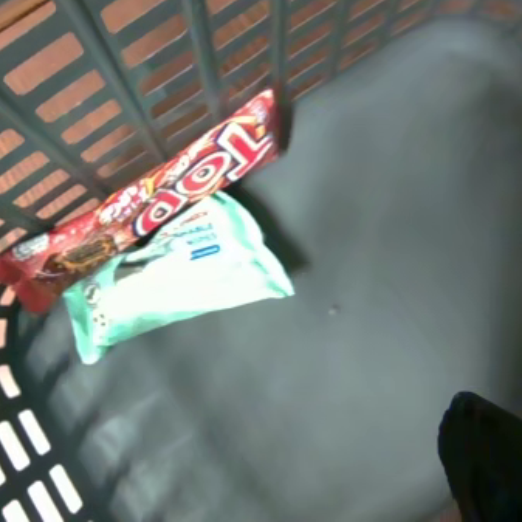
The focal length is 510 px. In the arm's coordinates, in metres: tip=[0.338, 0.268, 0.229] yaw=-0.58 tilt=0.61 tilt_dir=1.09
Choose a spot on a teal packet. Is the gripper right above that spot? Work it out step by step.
Teal packet: pixel (203, 268)
Going straight down, the gripper lands at: (217, 355)
Offset right in the picture ≈ -0.007 m
Offset up in the picture ≈ 0.047 m
Picture right, in the arm's axes = (cos(yaw), sin(yaw)) = (cos(-0.58), sin(-0.58)) = (0.836, -0.548)
Picture up, in the arm's axes = (-sin(yaw), cos(yaw)) = (0.548, 0.836)
Move = offset right * picture right + offset up * picture up = -0.007 * (0.836, -0.548) + 0.047 * (0.548, 0.836) = (0.020, 0.043) m
Goal = tip + move = (0.338, 0.268) + (0.020, 0.043) = (0.358, 0.311) m
Distance to move = sqrt(0.020^2 + 0.043^2) = 0.047 m
Lined up (within 0.02 m)? 0.047 >= 0.02, so no
